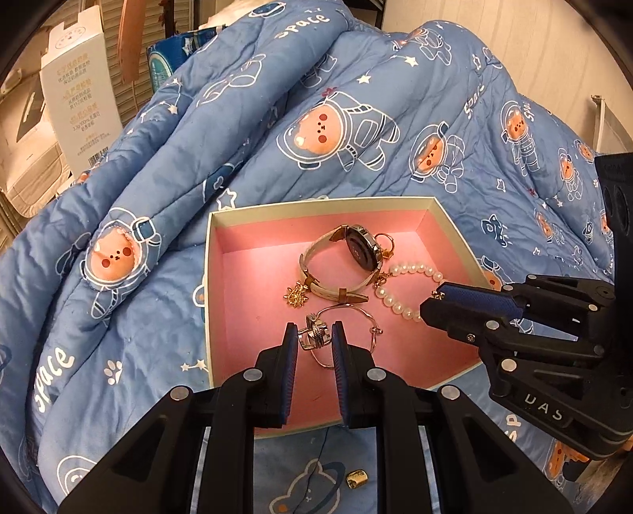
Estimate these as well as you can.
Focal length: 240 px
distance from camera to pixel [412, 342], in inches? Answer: 6.8
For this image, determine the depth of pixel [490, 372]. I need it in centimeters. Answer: 7.8
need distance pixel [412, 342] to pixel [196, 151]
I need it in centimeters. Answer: 22.3
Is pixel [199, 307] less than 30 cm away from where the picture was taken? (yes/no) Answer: Yes
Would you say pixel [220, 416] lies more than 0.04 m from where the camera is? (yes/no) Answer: Yes
